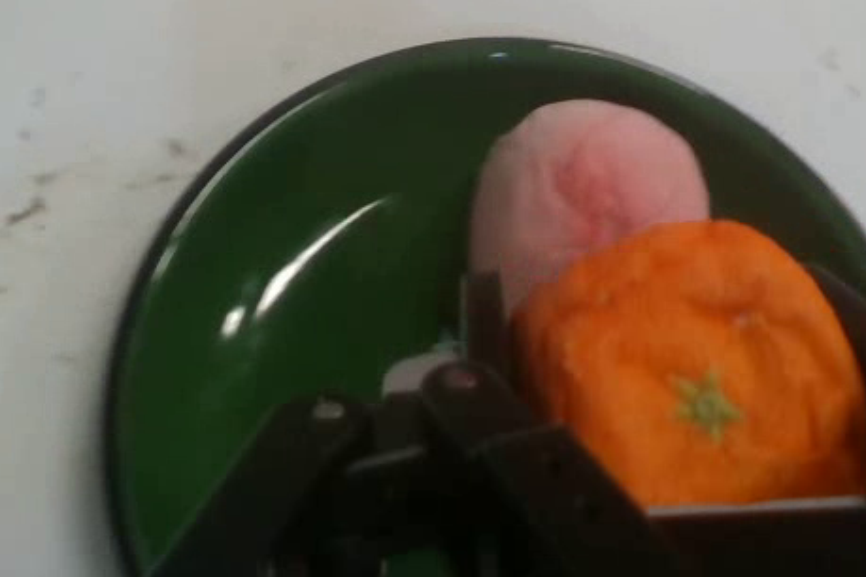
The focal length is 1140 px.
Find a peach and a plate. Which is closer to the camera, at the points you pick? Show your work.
Peach: at (587, 191), depth ~ 29.7 cm
Plate: at (308, 266), depth ~ 34.4 cm
Compare the depths: 29.7 < 34.4
Closer to the camera: peach
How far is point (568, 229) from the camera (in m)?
0.297
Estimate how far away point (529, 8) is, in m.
0.401
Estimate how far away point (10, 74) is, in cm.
37.4
